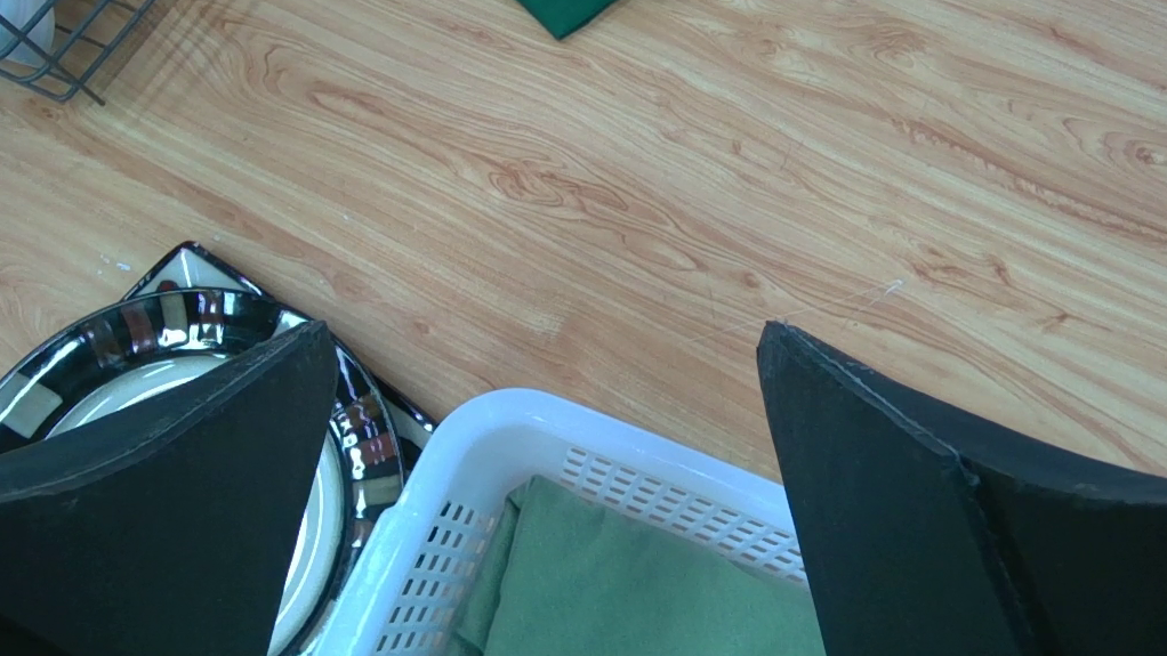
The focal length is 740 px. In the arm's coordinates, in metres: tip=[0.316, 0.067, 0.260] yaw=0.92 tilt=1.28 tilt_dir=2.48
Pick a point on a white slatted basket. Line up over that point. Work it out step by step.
White slatted basket: at (521, 434)
Where the gripper would land: (543, 452)
Error right in the image ≈ -0.008 m
Error up in the image ≈ 0.006 m
Image right, in the arm's axes = (cos(yaw), sin(yaw)) = (cos(0.92), sin(0.92)) = (0.606, 0.796)
Image up, in the arm's axes = (-sin(yaw), cos(yaw)) = (-0.796, 0.606)
Move = error right · image right + error up · image up = -0.008 · (0.606, 0.796) + 0.006 · (-0.796, 0.606) = (-0.010, -0.003) m
New position = tip + move = (0.316, 0.067) + (-0.010, -0.003) = (0.306, 0.064) m
Distance to move = √((-0.010)² + (-0.003)²) = 0.010 m
Lined up already (within 0.02 m)? 0.010 < 0.02, so yes
